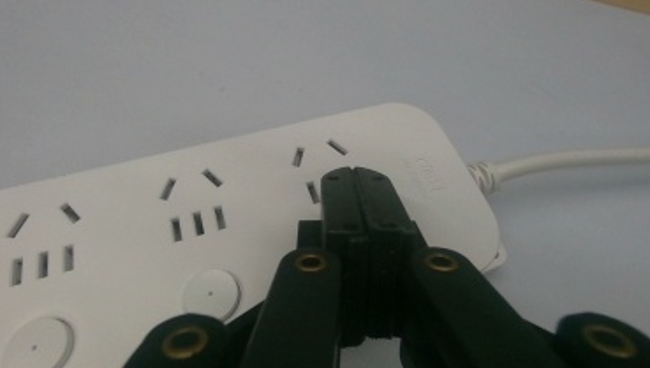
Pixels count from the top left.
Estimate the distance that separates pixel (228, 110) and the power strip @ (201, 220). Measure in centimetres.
About 7.0 centimetres

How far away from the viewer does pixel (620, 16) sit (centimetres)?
About 24.7 centimetres

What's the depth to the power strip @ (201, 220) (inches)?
About 4.8 inches

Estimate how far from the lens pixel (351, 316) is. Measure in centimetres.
About 7.9 centimetres

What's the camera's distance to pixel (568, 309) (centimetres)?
About 14.7 centimetres

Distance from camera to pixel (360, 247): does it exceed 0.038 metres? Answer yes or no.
Yes

